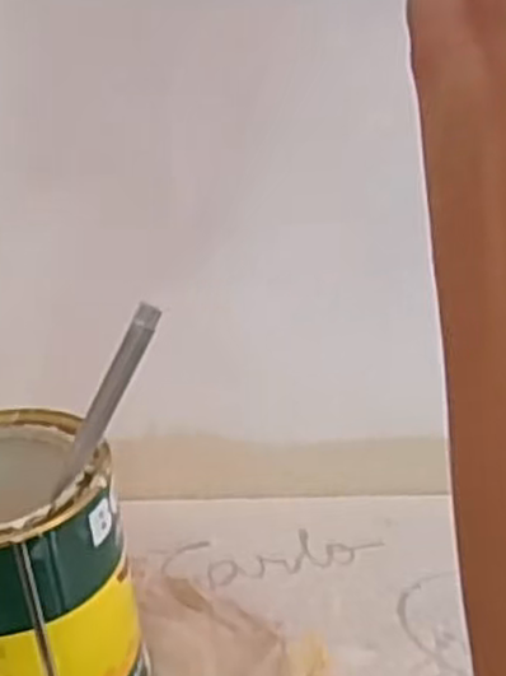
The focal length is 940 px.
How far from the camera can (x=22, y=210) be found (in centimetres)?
59.8

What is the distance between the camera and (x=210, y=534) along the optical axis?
0.617m

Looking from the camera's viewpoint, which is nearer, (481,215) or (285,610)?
(481,215)

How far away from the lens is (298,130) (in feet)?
2.025

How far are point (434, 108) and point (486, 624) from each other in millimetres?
168

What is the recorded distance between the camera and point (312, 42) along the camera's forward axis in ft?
1.963

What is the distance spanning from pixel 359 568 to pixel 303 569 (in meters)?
0.036

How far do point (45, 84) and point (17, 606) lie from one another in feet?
1.096

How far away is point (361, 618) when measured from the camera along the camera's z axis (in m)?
0.544

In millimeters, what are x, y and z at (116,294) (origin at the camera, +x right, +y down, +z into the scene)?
(-90, -28, 617)

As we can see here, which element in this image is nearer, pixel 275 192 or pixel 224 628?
pixel 224 628

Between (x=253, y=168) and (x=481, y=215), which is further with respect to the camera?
(x=253, y=168)

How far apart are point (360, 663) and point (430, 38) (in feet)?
1.084

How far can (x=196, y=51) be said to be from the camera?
1.925ft

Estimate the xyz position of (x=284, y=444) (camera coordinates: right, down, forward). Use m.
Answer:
(0.022, 0.076, 0.665)

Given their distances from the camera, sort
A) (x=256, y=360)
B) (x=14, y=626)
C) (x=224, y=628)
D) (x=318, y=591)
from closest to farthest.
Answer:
(x=14, y=626) → (x=224, y=628) → (x=318, y=591) → (x=256, y=360)

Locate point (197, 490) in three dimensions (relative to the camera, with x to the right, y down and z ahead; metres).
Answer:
(-0.038, 0.107, 0.649)

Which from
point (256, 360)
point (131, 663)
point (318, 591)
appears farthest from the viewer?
point (256, 360)

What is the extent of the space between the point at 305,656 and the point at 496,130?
11.08 inches

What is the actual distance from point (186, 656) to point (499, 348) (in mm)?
255

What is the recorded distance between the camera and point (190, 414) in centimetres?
64.4

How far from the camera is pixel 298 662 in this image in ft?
1.516

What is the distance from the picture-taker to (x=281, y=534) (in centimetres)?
62.7
